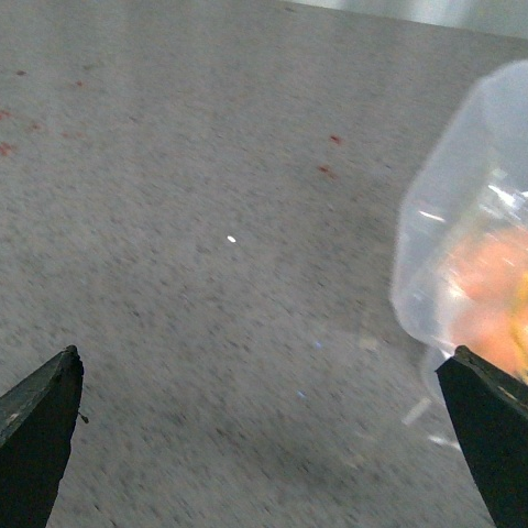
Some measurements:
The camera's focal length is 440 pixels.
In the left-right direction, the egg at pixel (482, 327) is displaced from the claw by 10.6 centimeters to the right.
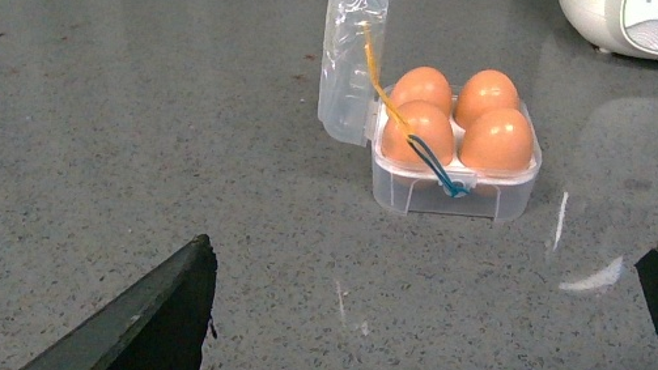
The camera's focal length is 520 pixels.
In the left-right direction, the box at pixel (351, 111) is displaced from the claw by 2.5 centimeters to the left.
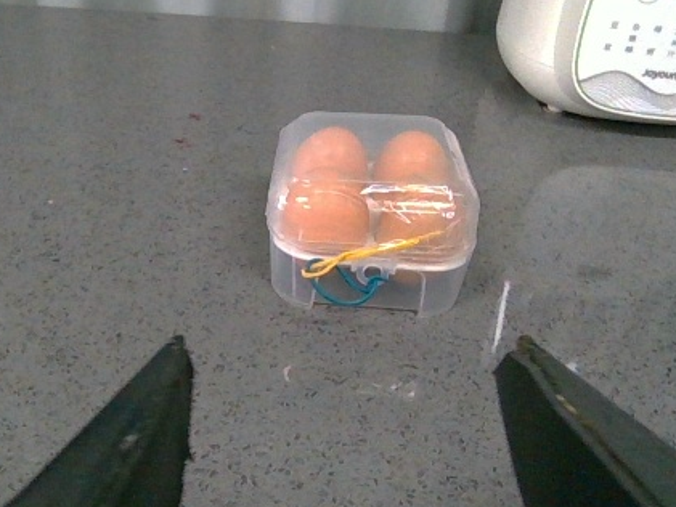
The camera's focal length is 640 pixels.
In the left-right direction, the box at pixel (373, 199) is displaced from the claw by 3.3 centimeters to the right.
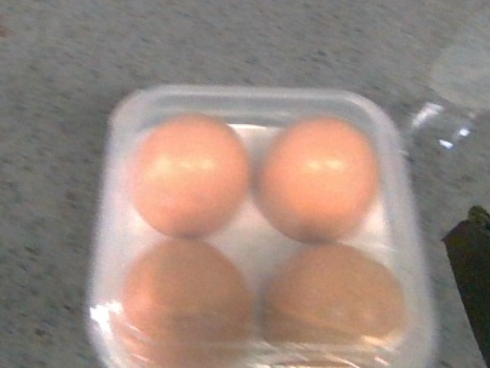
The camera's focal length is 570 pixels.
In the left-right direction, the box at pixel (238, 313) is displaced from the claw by 1.2 centimeters to the right.
